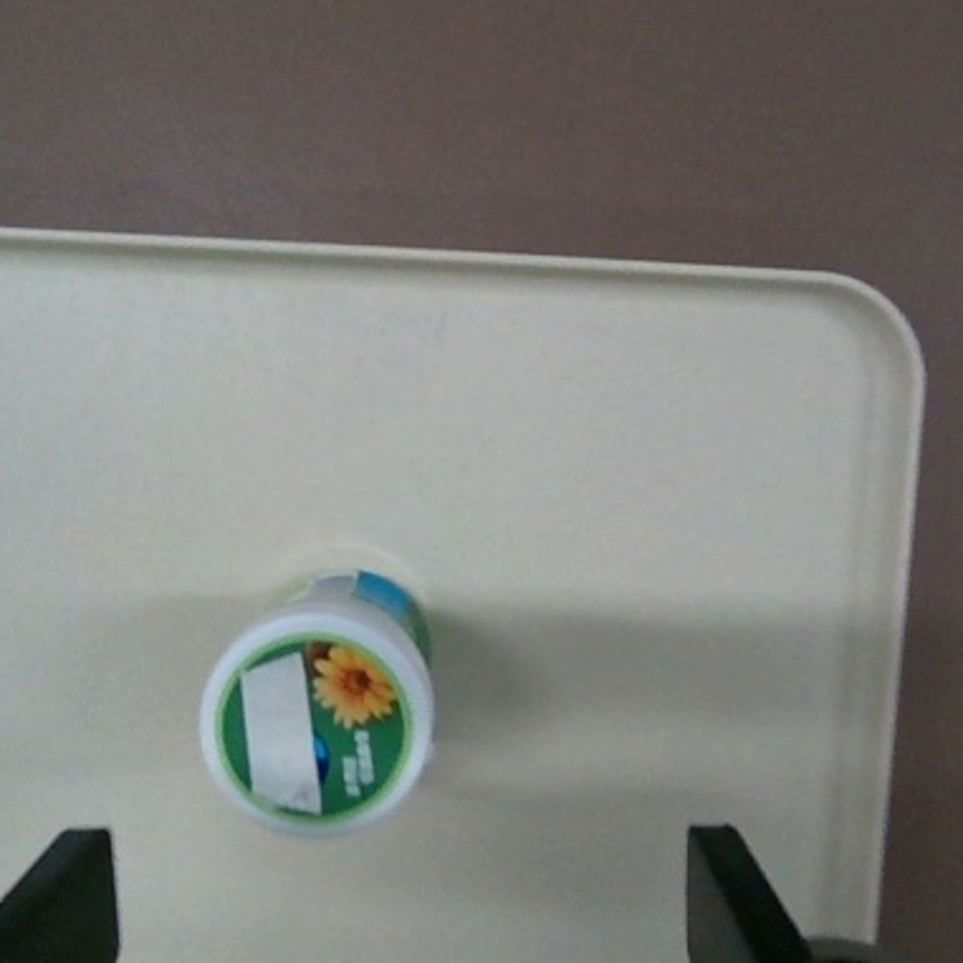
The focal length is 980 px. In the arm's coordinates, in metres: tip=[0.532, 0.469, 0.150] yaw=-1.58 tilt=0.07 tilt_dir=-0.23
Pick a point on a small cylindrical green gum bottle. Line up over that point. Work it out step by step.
Small cylindrical green gum bottle: pixel (319, 711)
Spot straight below the gripper: (421, 713)
Offset right in the image ≈ -0.023 m
Offset up in the image ≈ 0.001 m
Image right, in the arm's axes = (cos(yaw), sin(yaw)) = (cos(-1.58), sin(-1.58)) = (-0.009, -1.000)
Image up, in the arm's axes = (-sin(yaw), cos(yaw)) = (1.000, -0.009)
Move = offset right × image right + offset up × image up = -0.023 × (-0.009, -1.000) + 0.001 × (1.000, -0.009) = (0.001, 0.023) m
New position = tip + move = (0.532, 0.469) + (0.001, 0.023) = (0.533, 0.492) m
Length of the move = √(0.001² + 0.023²) = 0.023 m
Lined up already (within 0.02 m)? 0.023 ≥ 0.02, so no
